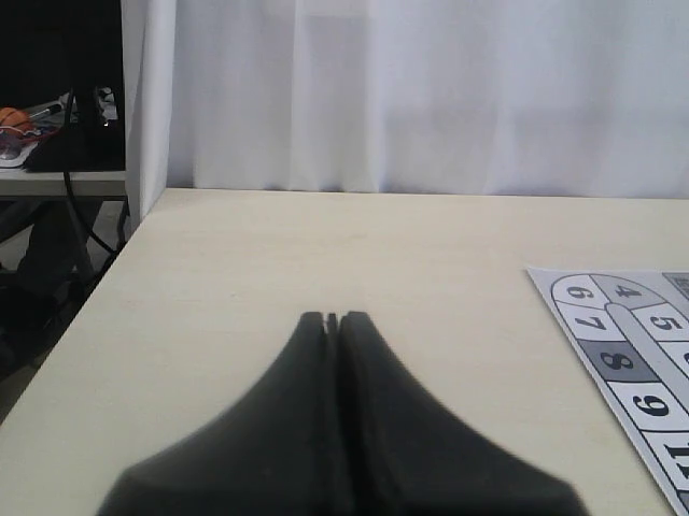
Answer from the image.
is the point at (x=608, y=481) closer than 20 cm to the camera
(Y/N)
N.

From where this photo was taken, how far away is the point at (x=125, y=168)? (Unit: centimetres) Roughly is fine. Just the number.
71

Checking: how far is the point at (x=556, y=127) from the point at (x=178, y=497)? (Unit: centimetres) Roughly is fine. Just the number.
68

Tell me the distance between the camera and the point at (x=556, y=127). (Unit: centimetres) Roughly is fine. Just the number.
65

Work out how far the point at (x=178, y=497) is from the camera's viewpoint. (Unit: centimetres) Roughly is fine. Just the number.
5

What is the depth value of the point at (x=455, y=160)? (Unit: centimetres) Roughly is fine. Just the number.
68

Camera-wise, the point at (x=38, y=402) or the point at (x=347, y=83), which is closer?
point at (x=38, y=402)

